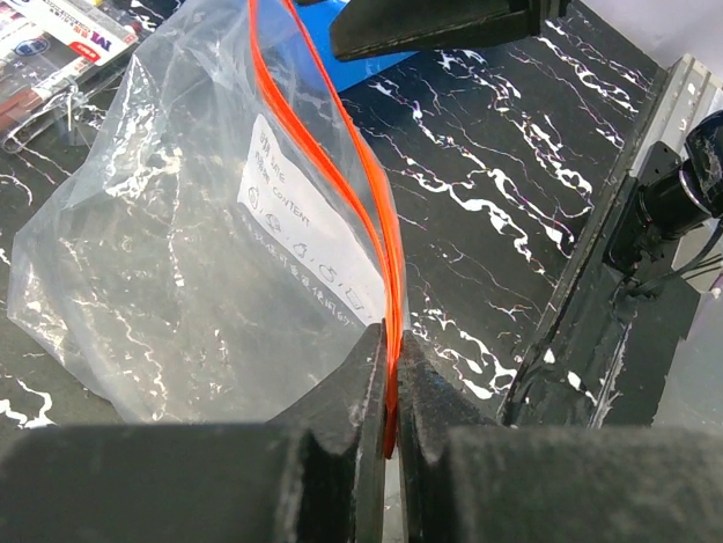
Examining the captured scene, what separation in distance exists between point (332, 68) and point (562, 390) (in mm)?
327

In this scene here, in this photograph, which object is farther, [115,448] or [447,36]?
[447,36]

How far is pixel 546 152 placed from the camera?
503mm

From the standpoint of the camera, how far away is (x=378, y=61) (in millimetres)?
445

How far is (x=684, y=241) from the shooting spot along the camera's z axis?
51.6cm

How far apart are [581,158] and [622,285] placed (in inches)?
5.65

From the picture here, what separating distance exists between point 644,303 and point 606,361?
0.083 metres

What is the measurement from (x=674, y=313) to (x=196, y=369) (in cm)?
44.3

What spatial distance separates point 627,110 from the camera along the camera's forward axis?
0.571m

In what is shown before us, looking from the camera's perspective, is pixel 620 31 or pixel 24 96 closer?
pixel 24 96

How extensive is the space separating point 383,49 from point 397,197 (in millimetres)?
235

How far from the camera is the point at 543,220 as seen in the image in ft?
1.536

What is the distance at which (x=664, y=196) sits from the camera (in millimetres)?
474

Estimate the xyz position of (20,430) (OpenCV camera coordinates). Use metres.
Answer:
(-0.195, 0.091, 0.297)

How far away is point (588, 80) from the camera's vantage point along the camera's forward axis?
0.569m

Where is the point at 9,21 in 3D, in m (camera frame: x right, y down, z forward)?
(-0.252, -0.180, 0.378)

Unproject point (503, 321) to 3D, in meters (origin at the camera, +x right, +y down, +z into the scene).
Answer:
(0.121, 0.042, 0.415)

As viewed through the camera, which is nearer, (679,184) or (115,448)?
(115,448)

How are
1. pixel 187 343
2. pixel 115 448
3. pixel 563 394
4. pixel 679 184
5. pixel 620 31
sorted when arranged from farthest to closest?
pixel 620 31, pixel 679 184, pixel 563 394, pixel 187 343, pixel 115 448

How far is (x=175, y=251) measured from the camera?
357 mm

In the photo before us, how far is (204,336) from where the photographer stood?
0.346m

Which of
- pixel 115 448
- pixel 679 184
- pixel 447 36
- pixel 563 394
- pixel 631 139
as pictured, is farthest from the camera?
pixel 631 139

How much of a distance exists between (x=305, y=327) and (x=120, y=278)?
0.126 meters
